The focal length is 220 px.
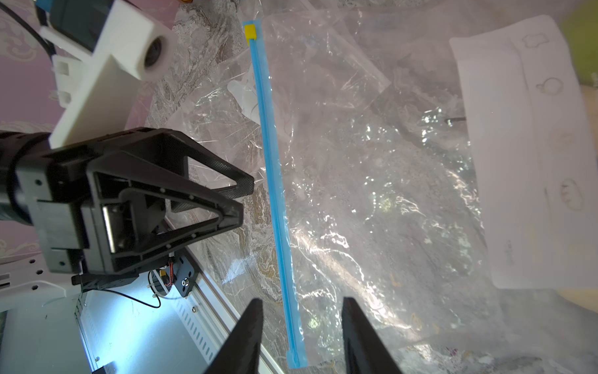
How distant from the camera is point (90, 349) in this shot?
0.696 metres

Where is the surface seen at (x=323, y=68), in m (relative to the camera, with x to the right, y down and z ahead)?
(0.034, -0.150, 0.300)

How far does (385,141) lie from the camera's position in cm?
25.9

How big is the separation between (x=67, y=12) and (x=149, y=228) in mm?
112

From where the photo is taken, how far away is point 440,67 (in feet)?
0.760

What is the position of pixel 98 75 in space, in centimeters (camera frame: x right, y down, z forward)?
(-10.9, -5.7, 12.1)

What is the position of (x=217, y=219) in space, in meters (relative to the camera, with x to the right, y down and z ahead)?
(-0.053, 0.020, 0.145)

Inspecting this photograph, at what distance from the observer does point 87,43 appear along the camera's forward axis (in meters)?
0.116

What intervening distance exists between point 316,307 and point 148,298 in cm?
44.8

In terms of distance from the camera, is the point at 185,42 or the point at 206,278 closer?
the point at 206,278

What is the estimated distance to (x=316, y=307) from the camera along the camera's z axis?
30.2 cm

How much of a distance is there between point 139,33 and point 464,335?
0.341m

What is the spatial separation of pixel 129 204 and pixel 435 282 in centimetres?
27.4

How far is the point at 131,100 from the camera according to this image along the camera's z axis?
0.503 feet

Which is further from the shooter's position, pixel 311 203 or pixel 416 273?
pixel 311 203

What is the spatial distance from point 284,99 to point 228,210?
23.4 centimetres

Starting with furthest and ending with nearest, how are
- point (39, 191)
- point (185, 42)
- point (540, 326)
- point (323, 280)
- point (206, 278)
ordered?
point (185, 42)
point (206, 278)
point (323, 280)
point (540, 326)
point (39, 191)

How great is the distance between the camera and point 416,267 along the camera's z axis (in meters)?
0.241

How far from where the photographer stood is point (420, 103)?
0.789ft

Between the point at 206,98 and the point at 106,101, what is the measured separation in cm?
31.6

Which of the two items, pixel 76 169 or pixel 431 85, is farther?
pixel 431 85

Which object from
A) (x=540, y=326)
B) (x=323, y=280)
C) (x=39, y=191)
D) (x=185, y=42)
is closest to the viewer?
(x=39, y=191)

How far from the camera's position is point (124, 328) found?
58.4cm
